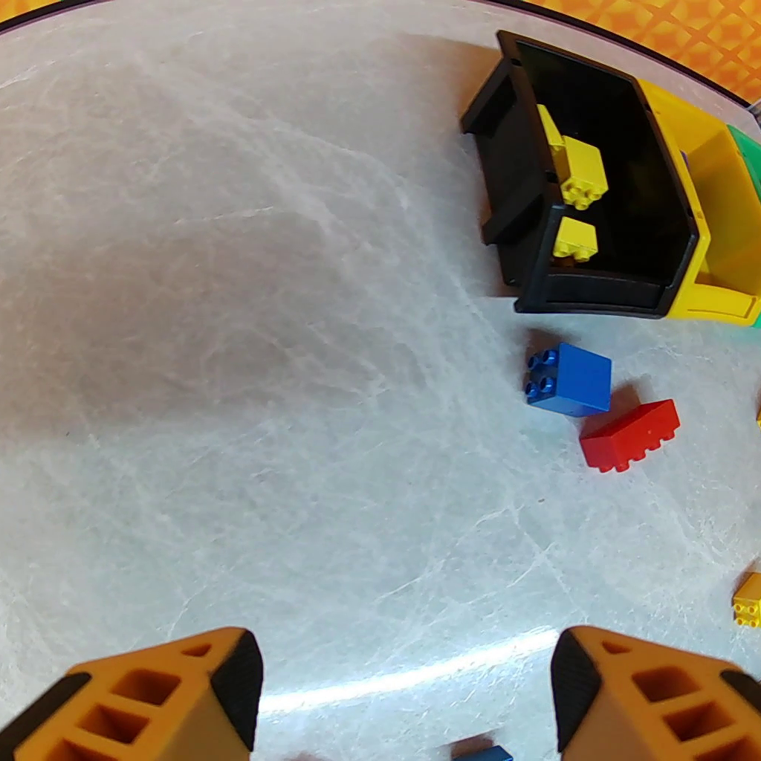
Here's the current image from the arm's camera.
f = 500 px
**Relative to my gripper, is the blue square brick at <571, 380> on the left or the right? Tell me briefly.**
The blue square brick at <571, 380>? right.

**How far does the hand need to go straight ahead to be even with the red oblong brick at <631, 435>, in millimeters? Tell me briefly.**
I'd say 164 millimeters.

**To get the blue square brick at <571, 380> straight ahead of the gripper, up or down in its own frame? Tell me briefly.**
Move the gripper down.

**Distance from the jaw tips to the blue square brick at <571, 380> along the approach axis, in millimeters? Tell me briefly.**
Around 173 millimeters to go.

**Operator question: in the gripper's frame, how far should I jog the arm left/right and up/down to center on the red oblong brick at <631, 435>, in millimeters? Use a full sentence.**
It's 151 millimeters to the right and 59 millimeters down in the gripper's frame.

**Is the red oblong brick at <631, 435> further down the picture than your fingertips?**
No.

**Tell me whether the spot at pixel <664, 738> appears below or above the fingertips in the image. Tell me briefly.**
In the image, the spot at pixel <664, 738> is below the fingertips.

